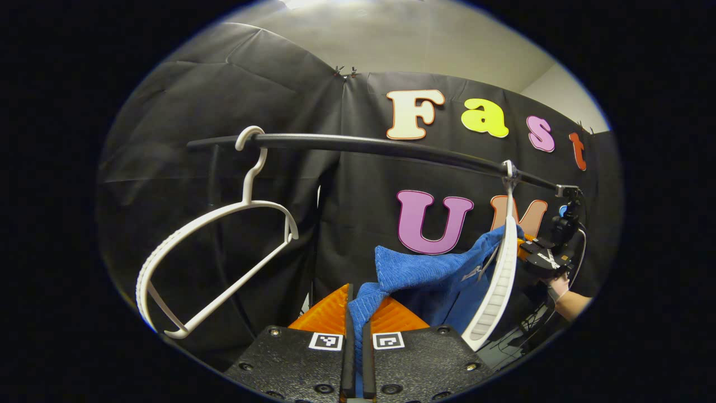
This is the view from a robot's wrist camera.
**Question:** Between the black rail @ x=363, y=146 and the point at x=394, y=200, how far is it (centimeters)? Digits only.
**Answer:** 58.6

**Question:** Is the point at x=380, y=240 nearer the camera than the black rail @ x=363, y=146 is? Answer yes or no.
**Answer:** no

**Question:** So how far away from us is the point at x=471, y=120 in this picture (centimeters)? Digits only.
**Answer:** 57.9

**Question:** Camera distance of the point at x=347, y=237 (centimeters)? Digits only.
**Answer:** 80.6

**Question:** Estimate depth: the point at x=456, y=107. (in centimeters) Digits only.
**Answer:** 60.2

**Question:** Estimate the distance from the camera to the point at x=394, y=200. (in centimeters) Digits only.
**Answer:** 72.8

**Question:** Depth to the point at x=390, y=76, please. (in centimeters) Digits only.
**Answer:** 71.3

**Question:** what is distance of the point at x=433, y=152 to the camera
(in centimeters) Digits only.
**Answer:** 16.4

